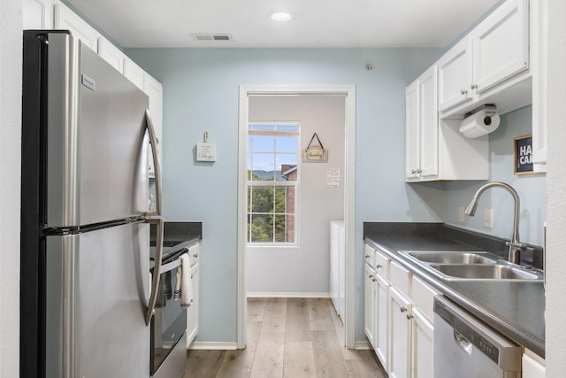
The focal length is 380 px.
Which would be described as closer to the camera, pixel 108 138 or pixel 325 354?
pixel 108 138

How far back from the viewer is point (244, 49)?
10.1ft

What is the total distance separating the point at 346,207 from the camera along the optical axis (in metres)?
3.11

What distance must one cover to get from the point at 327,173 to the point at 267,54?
6.15 ft

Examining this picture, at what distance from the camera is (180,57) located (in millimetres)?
3104

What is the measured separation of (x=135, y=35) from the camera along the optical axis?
114 inches

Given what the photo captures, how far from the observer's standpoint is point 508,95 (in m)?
1.81

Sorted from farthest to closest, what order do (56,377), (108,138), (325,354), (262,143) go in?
(262,143)
(325,354)
(108,138)
(56,377)

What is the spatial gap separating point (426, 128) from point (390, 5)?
843 millimetres

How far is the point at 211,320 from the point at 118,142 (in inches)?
87.0

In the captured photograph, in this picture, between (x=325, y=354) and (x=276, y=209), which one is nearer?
(x=325, y=354)

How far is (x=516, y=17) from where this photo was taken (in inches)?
62.0

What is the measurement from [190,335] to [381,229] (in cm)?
169

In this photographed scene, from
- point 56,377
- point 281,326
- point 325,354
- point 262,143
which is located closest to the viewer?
point 56,377

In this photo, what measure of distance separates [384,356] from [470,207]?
1.16 meters

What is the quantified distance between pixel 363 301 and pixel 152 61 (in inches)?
103

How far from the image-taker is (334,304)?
4094 mm

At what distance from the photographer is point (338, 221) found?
4.33 metres

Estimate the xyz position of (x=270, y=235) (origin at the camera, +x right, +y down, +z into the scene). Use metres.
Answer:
(-0.16, 0.57, 4.67)

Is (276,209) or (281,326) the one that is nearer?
(281,326)

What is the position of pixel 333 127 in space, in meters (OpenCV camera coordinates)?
(0.61, -0.74, 4.57)

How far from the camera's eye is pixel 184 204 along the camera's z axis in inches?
122

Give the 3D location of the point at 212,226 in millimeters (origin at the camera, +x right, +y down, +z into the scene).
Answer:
(-571, 302, 3070)
